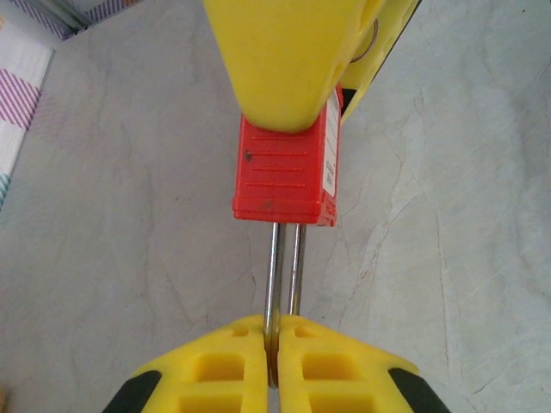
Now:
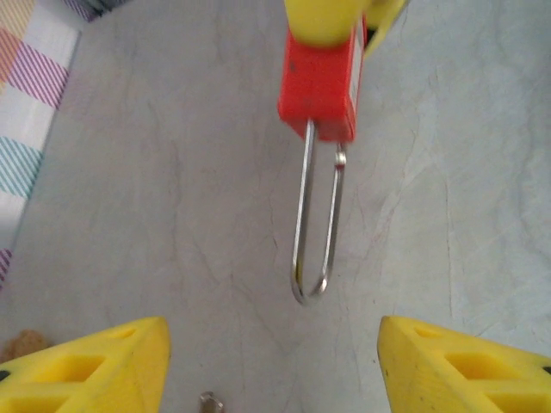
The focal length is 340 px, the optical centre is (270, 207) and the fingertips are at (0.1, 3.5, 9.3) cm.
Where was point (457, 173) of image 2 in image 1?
[448, 203]
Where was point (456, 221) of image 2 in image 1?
[449, 257]
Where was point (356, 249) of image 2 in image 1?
[342, 287]
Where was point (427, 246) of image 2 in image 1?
[419, 285]
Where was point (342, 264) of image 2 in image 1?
[326, 304]
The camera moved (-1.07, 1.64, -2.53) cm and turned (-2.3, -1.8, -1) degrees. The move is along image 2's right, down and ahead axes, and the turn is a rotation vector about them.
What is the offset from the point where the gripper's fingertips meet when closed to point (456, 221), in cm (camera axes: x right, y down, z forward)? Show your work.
Same point in image 1: (449, 257)
Lens distortion: small
Without the rotation = (449, 257) rotated by (2.3, 1.8, 1) degrees = (461, 247)
Shift in y = 247 - 221 = 26 px
Pixels from centre = 247 - 207 = 40 px
Depth = (focal length * move down - pixels from centre * move ahead) / shift = (340 * 1.64 - 40 * (-2.53)) / 26 = (557.6 - (-101.2)) / 26 = 658.8 / 26 = 25.3 cm
Right of the camera ≈ 14.0 cm
Down from the camera ≈ 1.0 cm
From the fingertips = (right, down, depth) - fingertips = (14.0, 1.0, 25.3) - (0.1, 3.5, 9.3) = (13.9, -2.5, 16.0) cm
Would the fingertips close on that exact spot? no
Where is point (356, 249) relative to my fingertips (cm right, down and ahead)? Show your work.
Same point in image 1: (342, 287)
Lens distortion: small
Without the rotation = (342, 287) rotated by (2.3, 1.8, 1) degrees = (351, 275)
Shift in y = 275 - 249 = 26 px
Pixels from centre = 275 - 207 = 68 px
Depth = (focal length * move down - pixels from centre * move ahead) / shift = (340 * 1.64 - 68 * (-2.53)) / 26 = (557.6 - (-172.04)) / 26 = 729.64 / 26 = 28.1 cm
Right of the camera = (x - centre x) * depth / focal length = (356 - 270) * 28.1 / 340 = 7.1 cm
Down from the camera = (y - centre y) * depth / focal length = (249 - 207) * 28.1 / 340 = 3.5 cm
From the fingertips = (right, down, depth) - fingertips = (7.1, 3.5, 28.1) - (0.1, 3.5, 9.3) = (7.0, 0.0, 18.8) cm
Would the fingertips close on that exact spot? no
